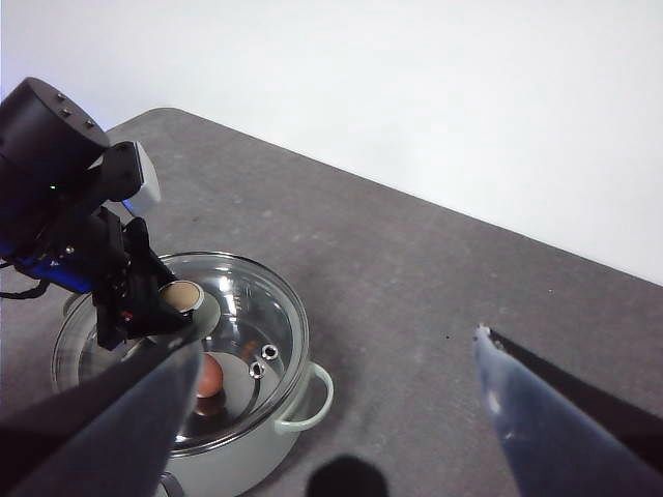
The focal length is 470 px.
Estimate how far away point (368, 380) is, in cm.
60.1
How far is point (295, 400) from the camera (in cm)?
44.3
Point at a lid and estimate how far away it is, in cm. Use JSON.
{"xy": [259, 339], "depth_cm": 55.7}
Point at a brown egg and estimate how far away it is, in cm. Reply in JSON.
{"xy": [210, 385], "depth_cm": 49.8}
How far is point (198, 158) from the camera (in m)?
0.938
